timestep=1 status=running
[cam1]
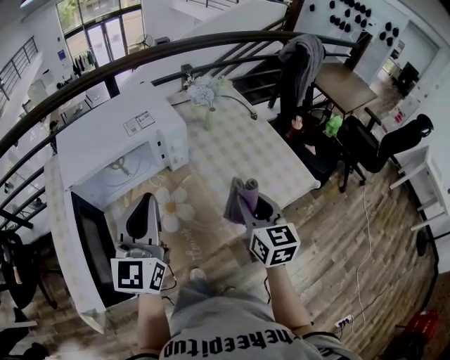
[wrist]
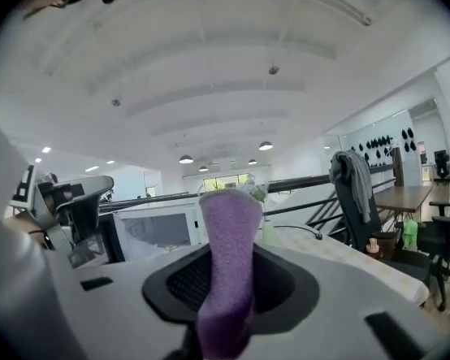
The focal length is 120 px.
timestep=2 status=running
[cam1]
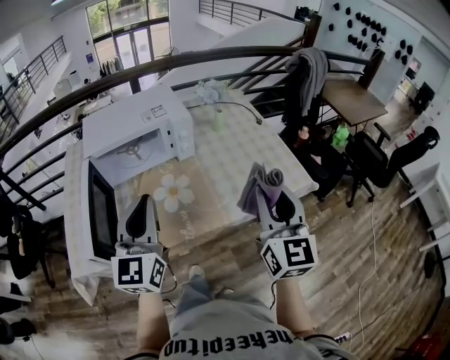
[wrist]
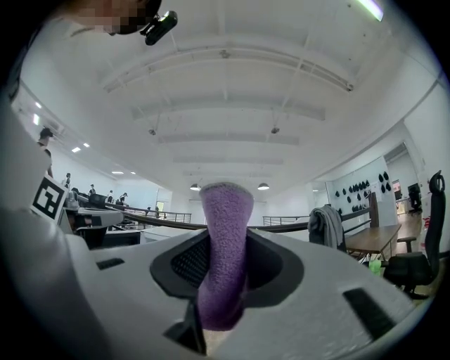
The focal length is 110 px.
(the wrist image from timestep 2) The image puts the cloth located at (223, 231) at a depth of 8cm.
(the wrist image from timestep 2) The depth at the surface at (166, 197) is 556cm.
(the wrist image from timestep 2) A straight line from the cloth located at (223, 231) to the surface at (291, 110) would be 332cm long.
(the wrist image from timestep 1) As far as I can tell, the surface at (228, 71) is 243cm from the camera.
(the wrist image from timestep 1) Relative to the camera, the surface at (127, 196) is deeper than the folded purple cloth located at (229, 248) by 478cm.
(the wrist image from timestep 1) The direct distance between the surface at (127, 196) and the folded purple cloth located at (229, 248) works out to 663cm.
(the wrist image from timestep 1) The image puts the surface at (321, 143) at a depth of 320cm.
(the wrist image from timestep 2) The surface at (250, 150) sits 424cm from the camera.
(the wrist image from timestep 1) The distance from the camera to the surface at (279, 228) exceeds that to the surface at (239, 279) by 59cm.
